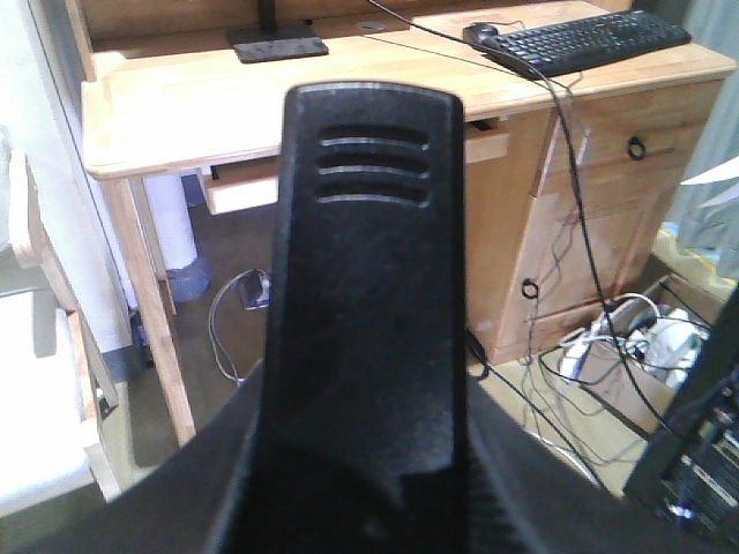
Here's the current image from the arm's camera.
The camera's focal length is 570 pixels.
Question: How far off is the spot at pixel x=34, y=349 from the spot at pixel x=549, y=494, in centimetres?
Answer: 98.4 centimetres

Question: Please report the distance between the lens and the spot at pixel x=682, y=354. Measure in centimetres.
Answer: 127.9 centimetres

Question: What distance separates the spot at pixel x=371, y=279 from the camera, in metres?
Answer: 0.095 metres

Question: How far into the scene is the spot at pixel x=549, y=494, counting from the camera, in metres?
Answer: 0.072 metres

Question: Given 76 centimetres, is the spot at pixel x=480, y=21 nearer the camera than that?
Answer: Nope

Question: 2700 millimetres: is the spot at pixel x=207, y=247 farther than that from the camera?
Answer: Nope

